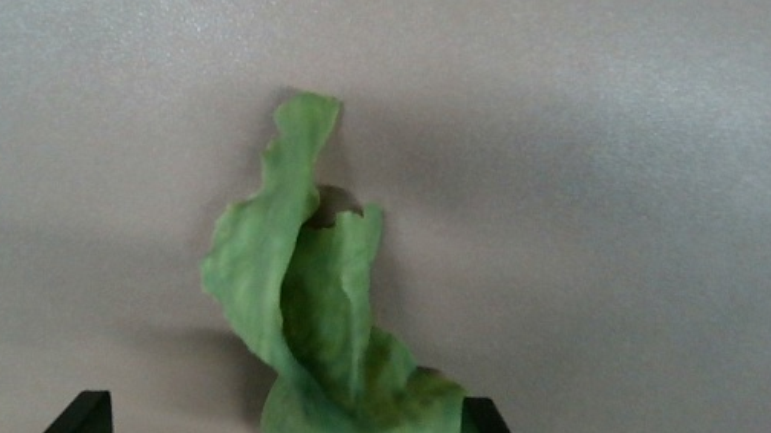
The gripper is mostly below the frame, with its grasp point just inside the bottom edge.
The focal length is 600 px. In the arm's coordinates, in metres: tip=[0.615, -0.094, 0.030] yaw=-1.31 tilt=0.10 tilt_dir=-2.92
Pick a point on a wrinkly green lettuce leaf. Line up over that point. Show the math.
Wrinkly green lettuce leaf: pixel (328, 340)
Where the gripper would land: (289, 405)
Gap right in the picture ≈ 0.011 m
Gap up in the picture ≈ 0.022 m
Picture right, in the arm's axes = (cos(yaw), sin(yaw)) = (cos(-1.31), sin(-1.31)) = (0.258, -0.966)
Picture up, in the arm's axes = (-sin(yaw), cos(yaw)) = (0.966, 0.258)
Move = gap right × picture right + gap up × picture up = 0.011 × (0.258, -0.966) + 0.022 × (0.966, 0.258) = (0.024, -0.005) m
Goal = tip + move = (0.615, -0.094) + (0.024, -0.005) = (0.639, -0.099) m
Length of the move = √(0.024² + (-0.005)²) = 0.025 m
Already lined up (within 0.02 m)? 0.025 ≥ 0.02, so no
